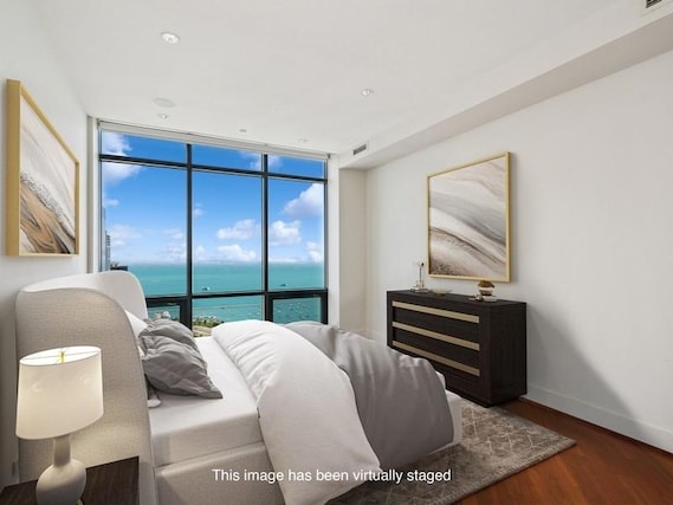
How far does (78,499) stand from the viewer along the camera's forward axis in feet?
3.43

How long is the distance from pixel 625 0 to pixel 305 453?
2877 mm

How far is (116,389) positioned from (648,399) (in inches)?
116

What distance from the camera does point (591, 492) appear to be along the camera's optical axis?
5.77 ft

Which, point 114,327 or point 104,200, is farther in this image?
point 104,200

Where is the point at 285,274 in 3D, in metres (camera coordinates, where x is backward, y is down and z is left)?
(-4.93, 0.32, 0.73)

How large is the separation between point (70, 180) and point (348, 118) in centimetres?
250

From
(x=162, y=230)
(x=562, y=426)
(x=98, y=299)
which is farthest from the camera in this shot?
(x=162, y=230)

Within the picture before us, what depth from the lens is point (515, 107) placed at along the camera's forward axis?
290cm

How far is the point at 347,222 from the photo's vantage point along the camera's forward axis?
494cm

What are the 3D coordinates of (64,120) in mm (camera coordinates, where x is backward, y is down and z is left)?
(-2482, -960, 1973)

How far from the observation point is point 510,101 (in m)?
2.78

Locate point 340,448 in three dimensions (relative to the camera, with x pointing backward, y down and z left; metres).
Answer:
(-1.52, 0.86, -0.01)

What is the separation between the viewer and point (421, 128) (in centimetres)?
343

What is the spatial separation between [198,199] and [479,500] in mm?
4107

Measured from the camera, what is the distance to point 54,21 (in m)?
2.04

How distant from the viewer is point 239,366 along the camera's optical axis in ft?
6.65

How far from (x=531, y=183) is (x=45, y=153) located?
3.35 meters

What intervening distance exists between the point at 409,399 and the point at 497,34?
232 cm

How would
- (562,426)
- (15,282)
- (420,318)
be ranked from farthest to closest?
(420,318)
(562,426)
(15,282)

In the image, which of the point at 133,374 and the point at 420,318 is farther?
the point at 420,318

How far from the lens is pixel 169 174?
4233mm
